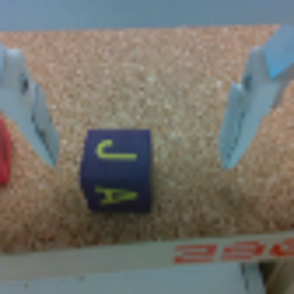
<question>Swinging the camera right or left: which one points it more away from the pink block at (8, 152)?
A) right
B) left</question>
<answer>A</answer>
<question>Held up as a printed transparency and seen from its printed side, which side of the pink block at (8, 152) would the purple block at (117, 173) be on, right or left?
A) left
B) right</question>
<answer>B</answer>
